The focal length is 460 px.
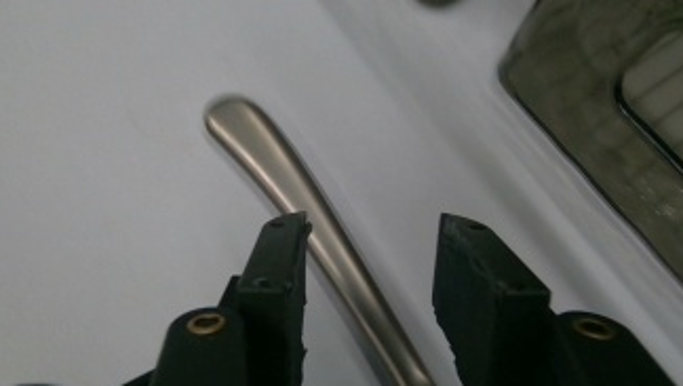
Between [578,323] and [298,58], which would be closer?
[578,323]

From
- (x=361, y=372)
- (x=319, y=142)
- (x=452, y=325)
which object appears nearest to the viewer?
(x=452, y=325)

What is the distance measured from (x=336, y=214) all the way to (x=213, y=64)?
69 mm

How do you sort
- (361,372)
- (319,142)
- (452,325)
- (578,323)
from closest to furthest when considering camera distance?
(578,323) → (452,325) → (361,372) → (319,142)

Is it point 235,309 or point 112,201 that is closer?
point 235,309

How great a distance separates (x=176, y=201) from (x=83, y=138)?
4.0cm

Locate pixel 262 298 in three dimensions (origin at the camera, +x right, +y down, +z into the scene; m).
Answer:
(-0.012, 0.016, 0.069)

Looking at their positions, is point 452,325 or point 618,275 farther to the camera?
point 618,275

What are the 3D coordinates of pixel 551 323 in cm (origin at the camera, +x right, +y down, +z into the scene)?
(3.2, 2.0, 6.9)

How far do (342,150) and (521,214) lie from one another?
60 millimetres

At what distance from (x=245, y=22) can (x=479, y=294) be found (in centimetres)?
13.3

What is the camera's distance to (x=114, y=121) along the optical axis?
15.2cm

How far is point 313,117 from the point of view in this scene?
15.5 centimetres

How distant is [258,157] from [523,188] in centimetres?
8.6

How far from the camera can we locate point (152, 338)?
0.421 feet

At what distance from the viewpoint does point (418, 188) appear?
0.147 m

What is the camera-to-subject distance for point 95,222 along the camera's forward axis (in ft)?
0.458

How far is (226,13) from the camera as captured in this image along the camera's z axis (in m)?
0.168

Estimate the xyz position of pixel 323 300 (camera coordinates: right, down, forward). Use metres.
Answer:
(-0.005, 0.032, 0.134)

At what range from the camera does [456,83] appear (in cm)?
16.1

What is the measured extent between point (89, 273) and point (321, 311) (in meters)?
0.071

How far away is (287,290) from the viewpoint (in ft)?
0.233

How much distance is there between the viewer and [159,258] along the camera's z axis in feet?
0.447
